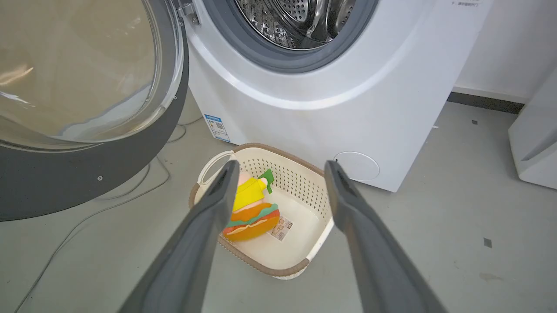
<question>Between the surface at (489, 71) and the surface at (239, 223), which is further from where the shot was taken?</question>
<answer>the surface at (489, 71)</answer>
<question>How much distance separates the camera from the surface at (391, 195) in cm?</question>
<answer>around 57.3 cm</answer>
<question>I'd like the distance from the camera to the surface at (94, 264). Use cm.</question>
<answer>around 54.1 cm</answer>
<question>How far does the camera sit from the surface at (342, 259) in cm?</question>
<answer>around 48.5 cm</answer>
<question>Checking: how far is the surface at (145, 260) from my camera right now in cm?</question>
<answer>around 53.6 cm</answer>
